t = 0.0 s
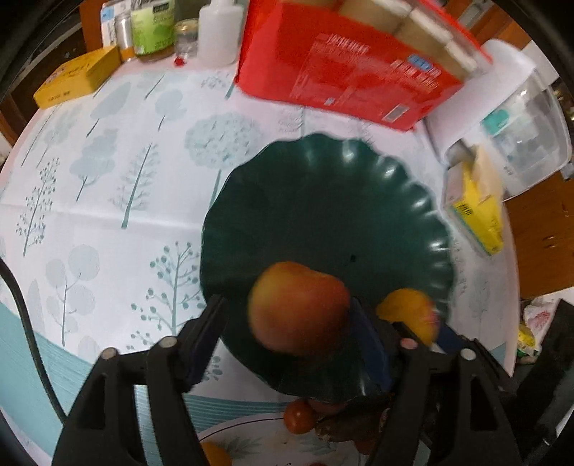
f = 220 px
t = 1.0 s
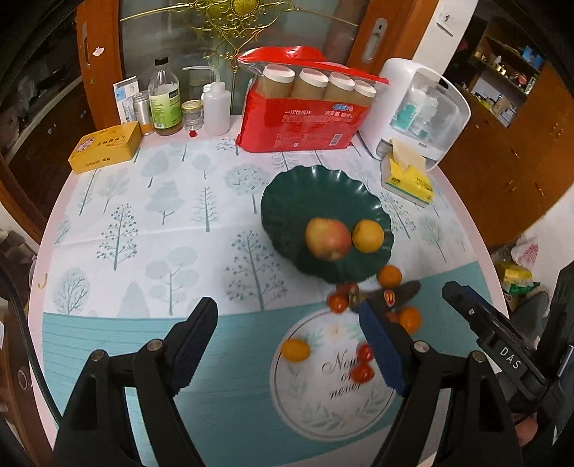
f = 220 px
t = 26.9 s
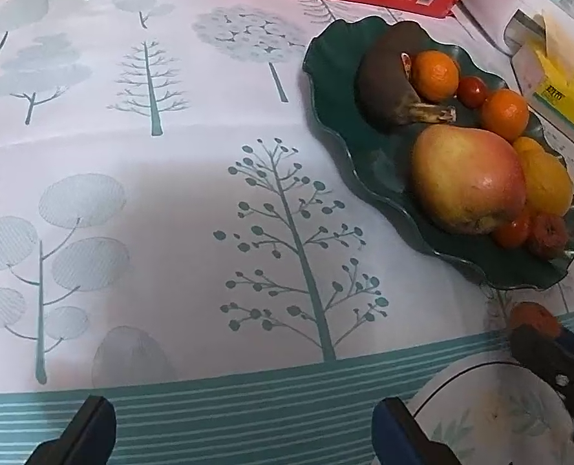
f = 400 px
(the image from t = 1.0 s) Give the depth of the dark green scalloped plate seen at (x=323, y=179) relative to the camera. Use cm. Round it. It's about 42 centimetres away.
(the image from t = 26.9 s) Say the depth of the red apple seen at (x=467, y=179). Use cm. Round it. Roughly 18 centimetres from the viewpoint.
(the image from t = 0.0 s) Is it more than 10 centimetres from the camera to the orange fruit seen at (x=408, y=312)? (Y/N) Y
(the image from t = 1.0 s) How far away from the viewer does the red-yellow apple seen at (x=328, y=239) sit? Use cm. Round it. Depth: 29 centimetres.
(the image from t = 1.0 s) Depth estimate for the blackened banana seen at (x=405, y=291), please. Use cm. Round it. I'd say 30 centimetres.
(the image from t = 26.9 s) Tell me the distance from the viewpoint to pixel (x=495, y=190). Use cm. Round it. I'd estimate 18 centimetres.
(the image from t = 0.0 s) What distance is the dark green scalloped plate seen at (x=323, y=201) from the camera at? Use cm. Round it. Depth: 21 centimetres.
